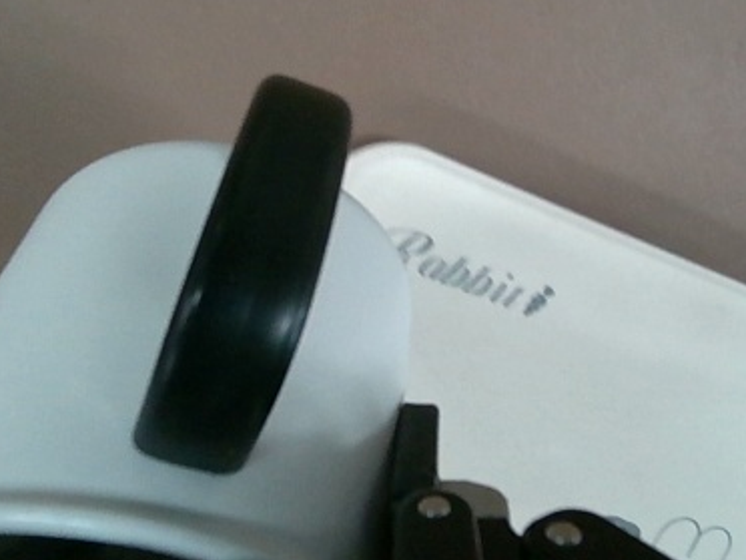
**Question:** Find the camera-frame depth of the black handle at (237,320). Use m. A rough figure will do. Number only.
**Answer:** 0.09

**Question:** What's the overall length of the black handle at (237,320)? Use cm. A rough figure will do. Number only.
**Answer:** 6

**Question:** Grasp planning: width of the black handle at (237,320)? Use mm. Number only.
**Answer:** 15

